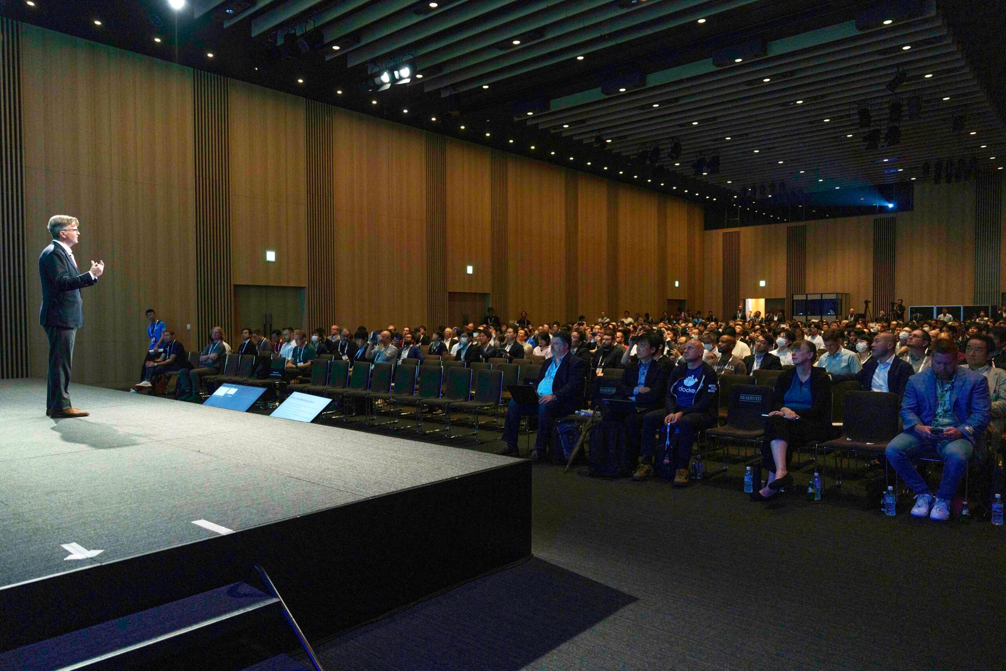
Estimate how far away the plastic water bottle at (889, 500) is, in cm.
448.4
